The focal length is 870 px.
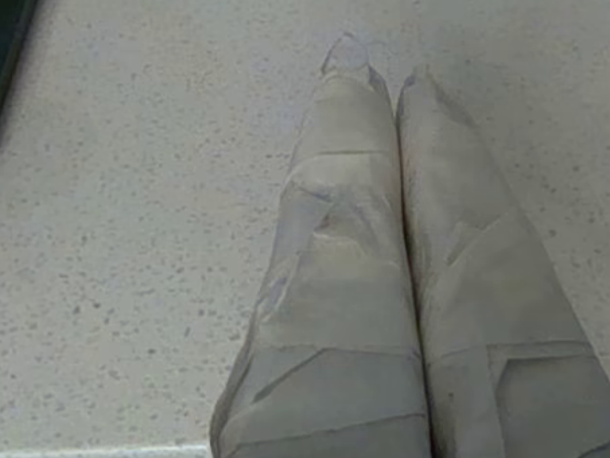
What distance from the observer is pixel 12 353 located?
0.38 meters

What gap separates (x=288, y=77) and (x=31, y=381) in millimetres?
228

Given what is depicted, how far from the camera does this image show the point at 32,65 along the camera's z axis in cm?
53.0

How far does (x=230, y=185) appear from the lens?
1.449 ft

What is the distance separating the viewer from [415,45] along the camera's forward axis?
51.4 centimetres

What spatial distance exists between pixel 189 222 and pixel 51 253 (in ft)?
0.22

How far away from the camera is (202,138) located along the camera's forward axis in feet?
1.54

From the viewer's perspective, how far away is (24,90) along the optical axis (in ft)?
1.68

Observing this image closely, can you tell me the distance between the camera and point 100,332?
38.4cm

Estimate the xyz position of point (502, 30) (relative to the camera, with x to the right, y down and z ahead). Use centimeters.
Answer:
(12.1, -12.1, 51.8)

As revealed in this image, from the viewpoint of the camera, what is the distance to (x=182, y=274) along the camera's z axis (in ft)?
1.32

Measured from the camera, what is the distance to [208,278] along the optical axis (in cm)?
40.1

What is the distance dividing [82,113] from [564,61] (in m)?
0.28

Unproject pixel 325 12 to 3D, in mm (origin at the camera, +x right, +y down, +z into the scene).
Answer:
(13, -139, 547)

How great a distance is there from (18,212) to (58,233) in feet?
0.10

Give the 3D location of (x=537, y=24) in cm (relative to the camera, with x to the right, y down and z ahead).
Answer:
(14.3, -12.5, 52.0)

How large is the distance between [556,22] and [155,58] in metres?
0.25
